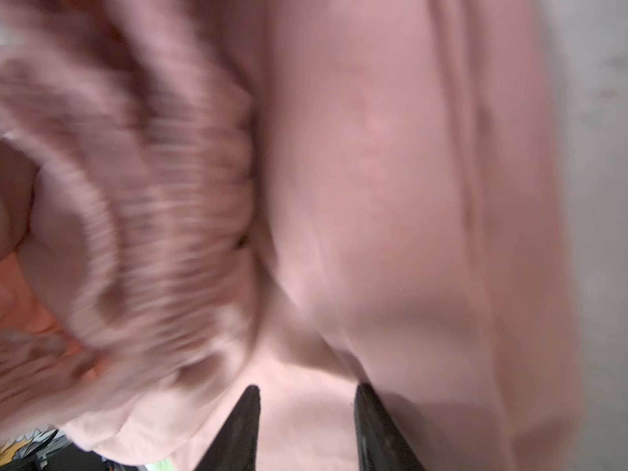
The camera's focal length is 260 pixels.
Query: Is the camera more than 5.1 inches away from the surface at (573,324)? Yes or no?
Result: No
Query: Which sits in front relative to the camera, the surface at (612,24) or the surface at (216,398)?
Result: The surface at (612,24)
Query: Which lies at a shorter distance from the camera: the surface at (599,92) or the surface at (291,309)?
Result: The surface at (599,92)
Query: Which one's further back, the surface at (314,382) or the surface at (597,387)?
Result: The surface at (314,382)
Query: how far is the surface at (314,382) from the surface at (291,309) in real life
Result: Approximately 1.1 inches
